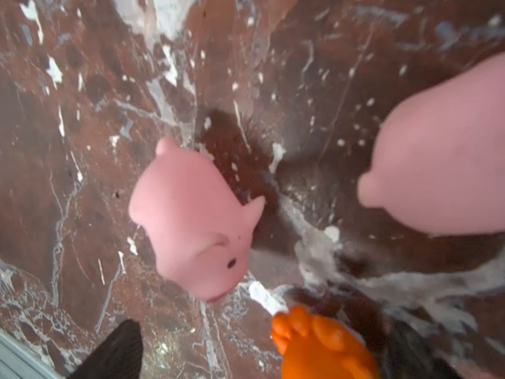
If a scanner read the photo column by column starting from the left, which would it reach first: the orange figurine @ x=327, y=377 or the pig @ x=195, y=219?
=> the pig
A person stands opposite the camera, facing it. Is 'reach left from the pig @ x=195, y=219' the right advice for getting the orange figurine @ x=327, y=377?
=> yes
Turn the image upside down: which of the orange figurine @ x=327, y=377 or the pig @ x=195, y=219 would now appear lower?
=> the pig
